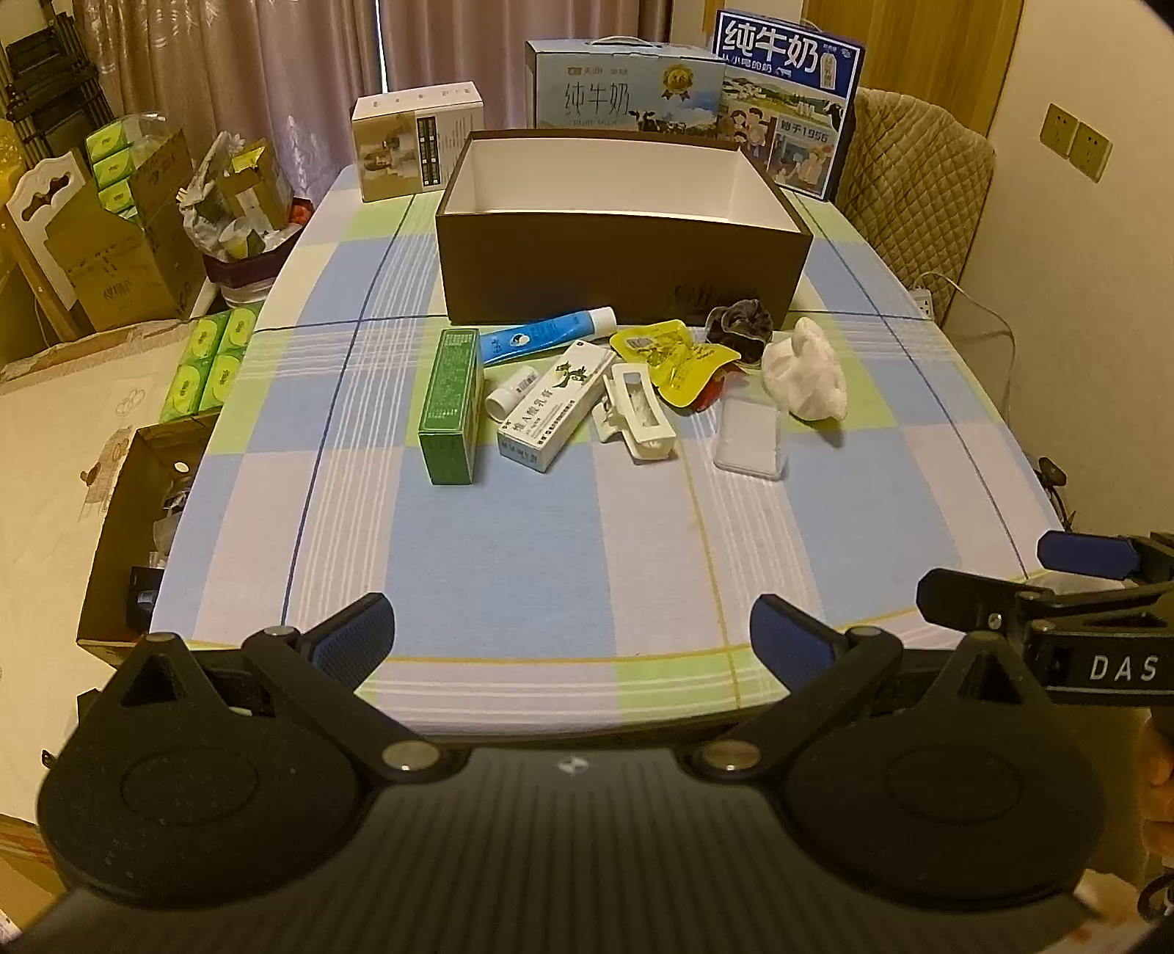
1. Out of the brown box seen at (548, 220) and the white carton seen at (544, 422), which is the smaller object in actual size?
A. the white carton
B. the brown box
A. the white carton
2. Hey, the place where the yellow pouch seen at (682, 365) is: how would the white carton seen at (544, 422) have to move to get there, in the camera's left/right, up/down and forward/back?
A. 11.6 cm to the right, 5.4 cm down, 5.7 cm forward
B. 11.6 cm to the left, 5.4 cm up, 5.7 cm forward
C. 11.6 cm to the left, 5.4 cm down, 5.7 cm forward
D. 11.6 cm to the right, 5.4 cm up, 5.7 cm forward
D. 11.6 cm to the right, 5.4 cm up, 5.7 cm forward
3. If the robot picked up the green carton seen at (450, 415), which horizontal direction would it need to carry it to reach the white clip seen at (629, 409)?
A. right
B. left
A. right
